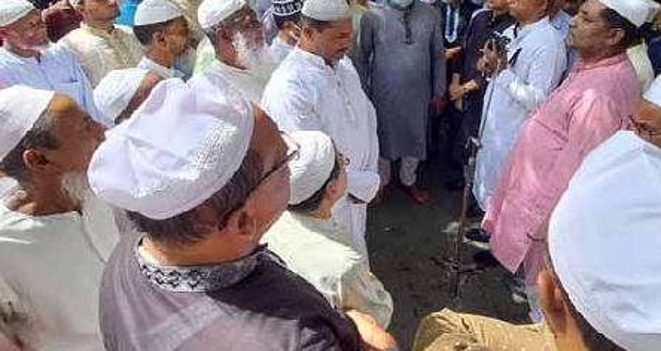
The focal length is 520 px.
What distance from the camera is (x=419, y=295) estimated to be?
3.56 metres

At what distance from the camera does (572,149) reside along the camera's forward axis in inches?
99.4

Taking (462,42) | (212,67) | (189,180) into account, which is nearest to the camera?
(189,180)

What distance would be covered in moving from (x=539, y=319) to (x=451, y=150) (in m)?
2.46

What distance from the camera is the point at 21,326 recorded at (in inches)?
61.1

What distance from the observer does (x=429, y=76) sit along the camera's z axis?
4502 millimetres

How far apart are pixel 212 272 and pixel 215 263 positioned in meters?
0.03

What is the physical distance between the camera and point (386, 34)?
4334mm

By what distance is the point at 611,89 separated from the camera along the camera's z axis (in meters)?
2.48

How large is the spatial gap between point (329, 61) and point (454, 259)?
161 cm

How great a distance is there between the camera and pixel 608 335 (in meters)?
0.75

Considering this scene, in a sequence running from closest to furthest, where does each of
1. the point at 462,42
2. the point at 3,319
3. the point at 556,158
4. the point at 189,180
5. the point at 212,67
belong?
the point at 189,180, the point at 3,319, the point at 556,158, the point at 212,67, the point at 462,42

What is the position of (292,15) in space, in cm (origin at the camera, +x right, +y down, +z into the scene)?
(-28, -120, 387)

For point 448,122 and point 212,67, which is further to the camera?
point 448,122

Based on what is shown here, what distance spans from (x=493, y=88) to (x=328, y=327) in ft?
9.81

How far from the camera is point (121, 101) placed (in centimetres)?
232

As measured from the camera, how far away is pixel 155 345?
101 cm

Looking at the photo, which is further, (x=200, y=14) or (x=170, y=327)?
(x=200, y=14)

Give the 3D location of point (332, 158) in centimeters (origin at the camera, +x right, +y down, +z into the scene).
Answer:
(1, -6, 171)

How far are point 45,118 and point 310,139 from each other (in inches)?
30.8

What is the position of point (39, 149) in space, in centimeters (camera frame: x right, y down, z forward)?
(-83, -8, 154)

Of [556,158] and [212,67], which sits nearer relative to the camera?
[556,158]

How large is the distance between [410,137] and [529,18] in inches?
57.7
